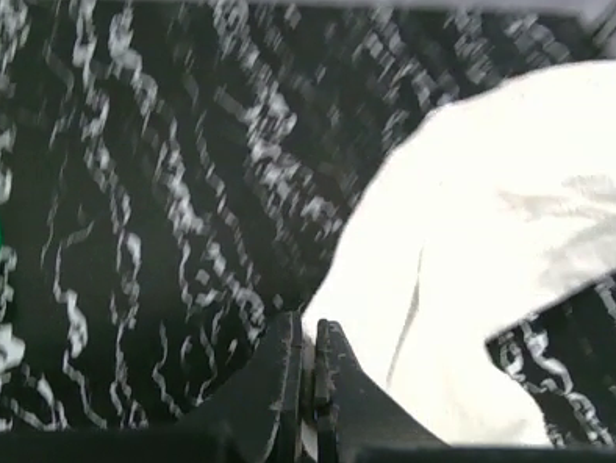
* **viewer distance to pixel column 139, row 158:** 58.6 cm
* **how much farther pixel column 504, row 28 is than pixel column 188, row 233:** 33.6 cm
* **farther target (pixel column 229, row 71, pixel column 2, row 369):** Pixel column 229, row 71
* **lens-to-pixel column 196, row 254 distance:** 54.5 cm
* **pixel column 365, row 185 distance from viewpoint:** 64.4 cm
